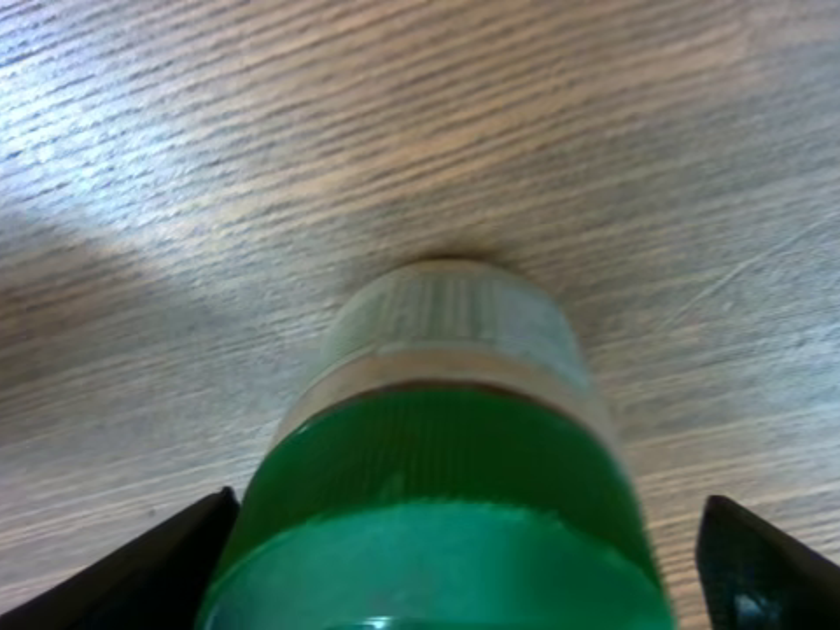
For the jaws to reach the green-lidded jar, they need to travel 0 centimeters to the left, 3 centimeters up and 3 centimeters back.
